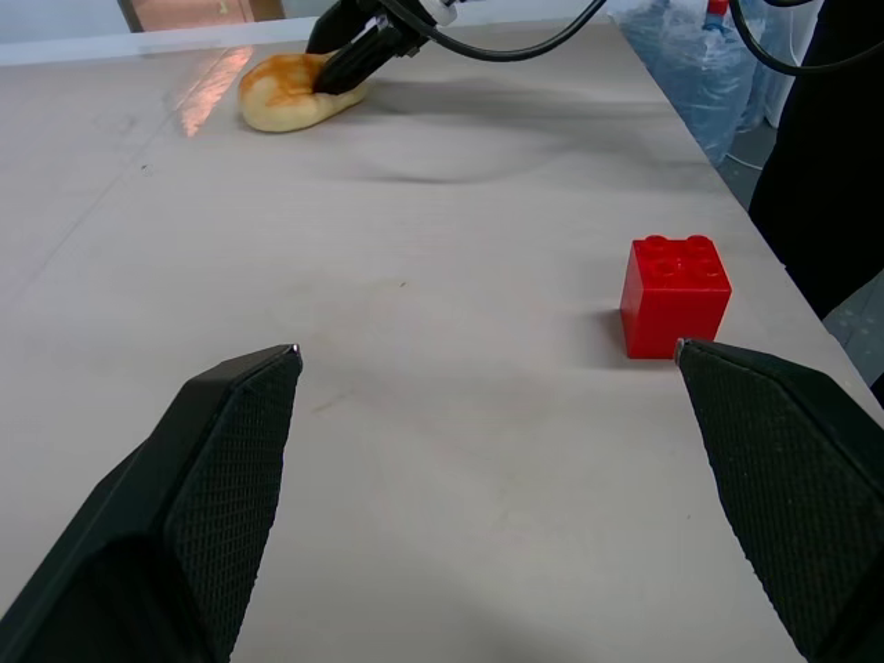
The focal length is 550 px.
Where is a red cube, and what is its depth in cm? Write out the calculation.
Pixel: (677, 290)
Endpoints: (623, 297), (728, 297)
Apparent size = 728 − 623 = 105 px
Real size ≈ 3.8 cm
Depth = focal length × real size / apparent size = 550 × 3.8 / 105 = 19.9 cm
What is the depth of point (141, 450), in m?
0.064
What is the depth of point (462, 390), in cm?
20.2
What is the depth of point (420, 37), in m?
0.355
